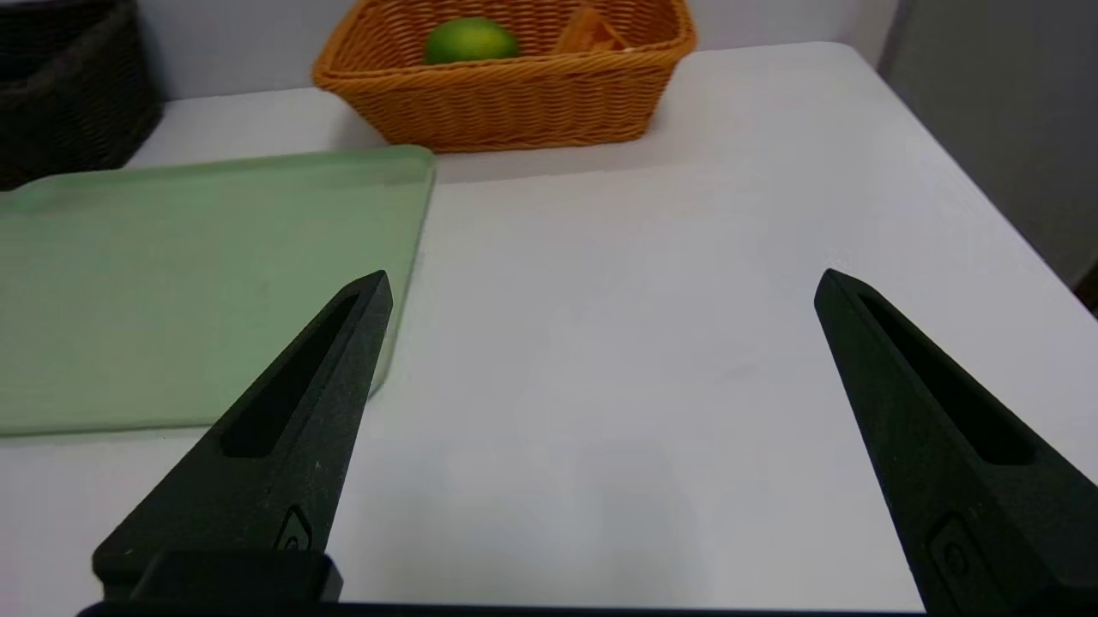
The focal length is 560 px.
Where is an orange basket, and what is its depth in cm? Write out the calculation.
Pixel: (539, 99)
Endpoints: (312, 75), (671, 75)
Apparent size = 671 − 312 = 359 px
True size ≈ 26.6 cm
Distance from the camera = focal length × true size ÷ apparent size = 560 × 26.6 ÷ 359 = 41.5 cm
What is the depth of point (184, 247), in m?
0.422
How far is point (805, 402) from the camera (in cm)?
28.9
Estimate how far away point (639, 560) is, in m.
0.243
